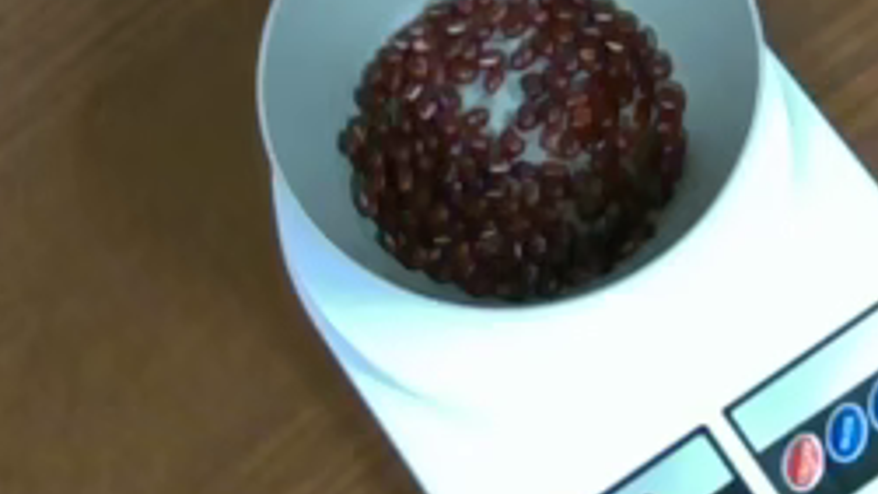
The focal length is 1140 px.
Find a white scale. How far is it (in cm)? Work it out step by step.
Pixel: (683, 492)
Edge pixels: (425, 489), (871, 180)
Size in the image = sqrt((871 - 425)^2 + (489 - 180)^2) = 543 px
Physical size ≈ 15.2 cm
Distance = focal length * physical size / size in the image = 1140 * 15.2 / 543 = 31.9 cm
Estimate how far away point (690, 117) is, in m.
0.300
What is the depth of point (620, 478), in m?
0.311
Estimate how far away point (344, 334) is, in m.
0.309
